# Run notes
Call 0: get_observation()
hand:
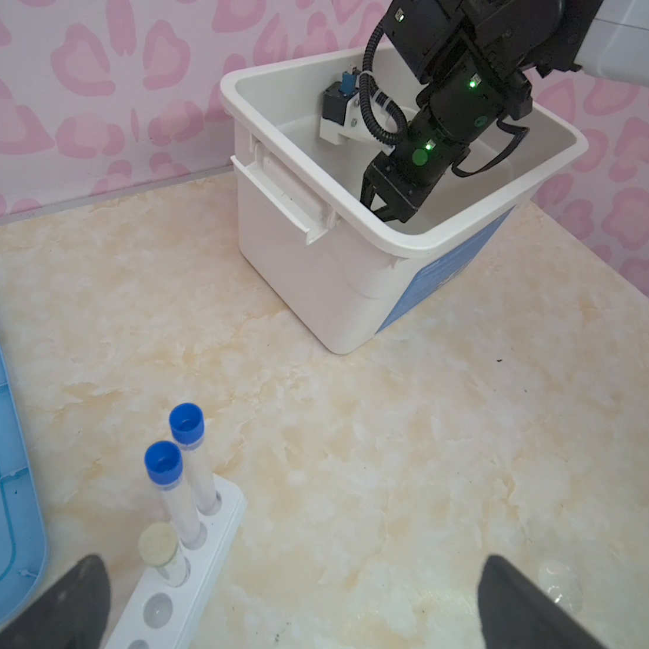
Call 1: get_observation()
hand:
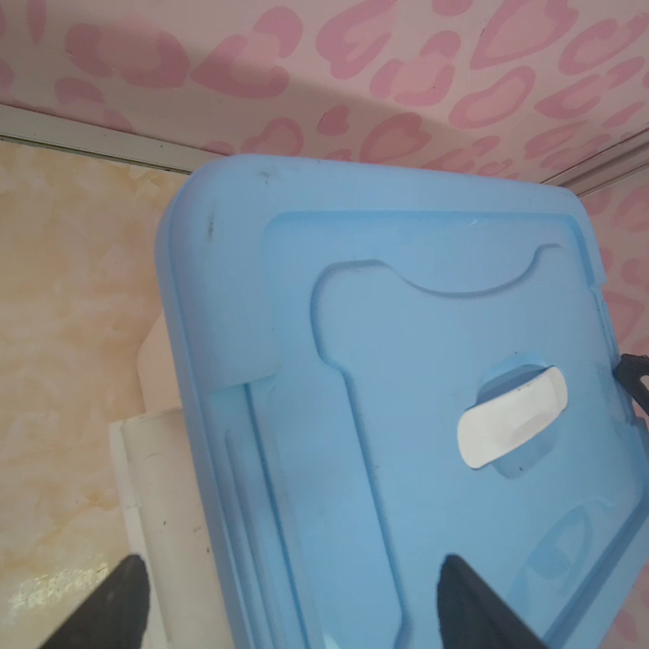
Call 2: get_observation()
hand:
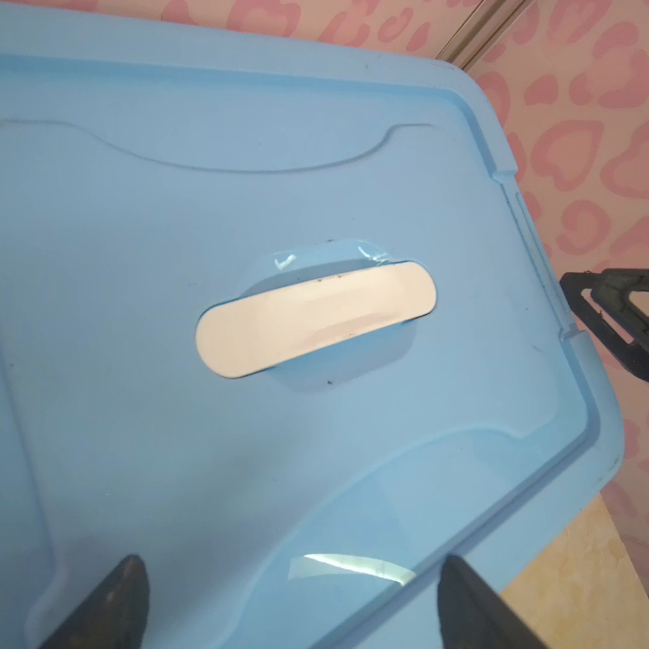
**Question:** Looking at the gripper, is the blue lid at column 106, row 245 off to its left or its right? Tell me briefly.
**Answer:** Easy: left.

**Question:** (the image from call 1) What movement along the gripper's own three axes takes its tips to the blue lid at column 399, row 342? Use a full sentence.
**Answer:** The blue lid at column 399, row 342 is 48 millimeters to the right, 17 millimeters up and 87 millimeters forward.

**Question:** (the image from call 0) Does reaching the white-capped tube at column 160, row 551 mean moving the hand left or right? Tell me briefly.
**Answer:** It's left for the white-capped tube at column 160, row 551.

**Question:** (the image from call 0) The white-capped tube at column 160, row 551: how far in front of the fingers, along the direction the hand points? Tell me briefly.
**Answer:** Something like 46 millimeters.

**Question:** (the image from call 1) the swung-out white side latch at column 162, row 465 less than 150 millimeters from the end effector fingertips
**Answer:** yes

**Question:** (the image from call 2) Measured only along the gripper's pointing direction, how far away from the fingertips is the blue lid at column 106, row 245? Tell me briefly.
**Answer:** Something like 64 millimeters.

